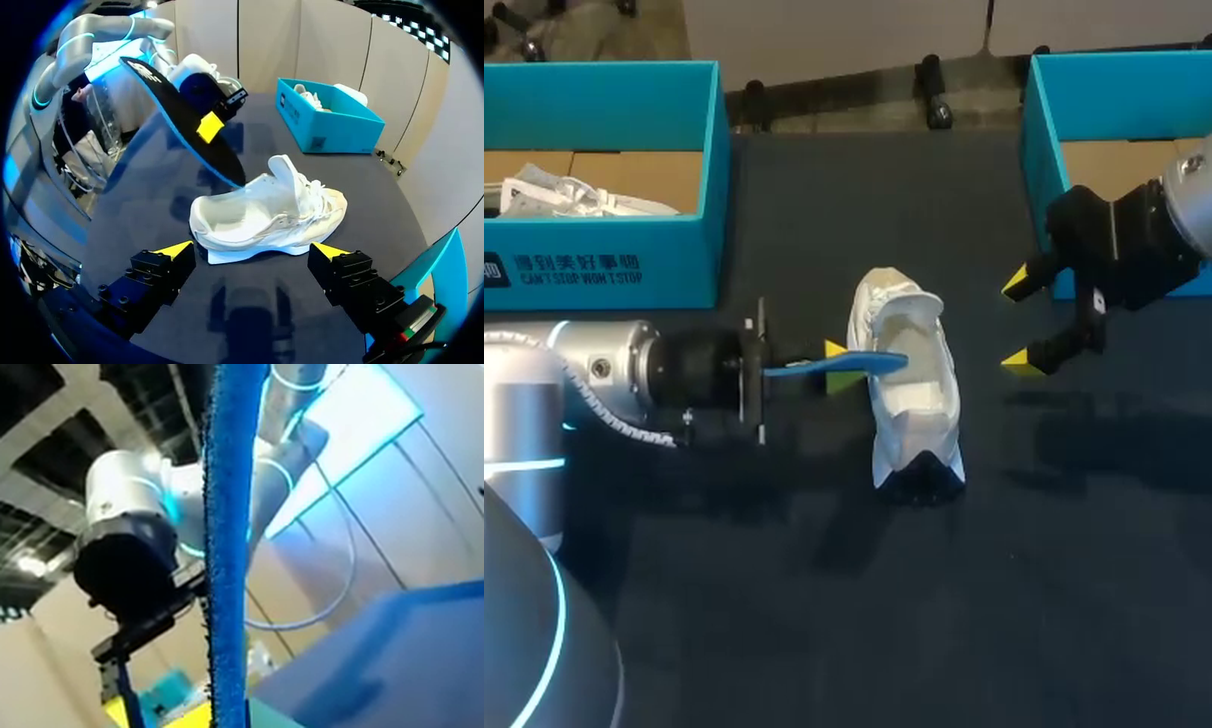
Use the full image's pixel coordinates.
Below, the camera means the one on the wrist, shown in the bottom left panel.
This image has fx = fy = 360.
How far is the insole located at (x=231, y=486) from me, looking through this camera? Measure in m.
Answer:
0.057 m.
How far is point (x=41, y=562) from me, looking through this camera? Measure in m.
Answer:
6.382 m.
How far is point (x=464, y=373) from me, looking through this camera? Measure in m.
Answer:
2.103 m.
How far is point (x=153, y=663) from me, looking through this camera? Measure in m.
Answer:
2.255 m.
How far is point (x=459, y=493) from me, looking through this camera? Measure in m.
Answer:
2.084 m.
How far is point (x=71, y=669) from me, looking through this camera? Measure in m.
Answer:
2.399 m.
